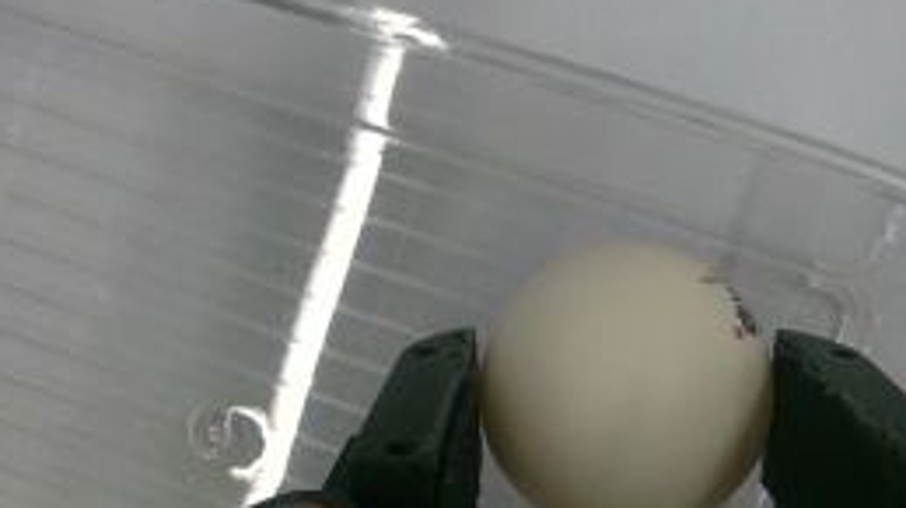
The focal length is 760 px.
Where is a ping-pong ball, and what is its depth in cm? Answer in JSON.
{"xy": [624, 404], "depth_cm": 8.0}
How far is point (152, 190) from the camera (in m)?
0.178
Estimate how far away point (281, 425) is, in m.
0.180
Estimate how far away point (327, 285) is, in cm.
17.6
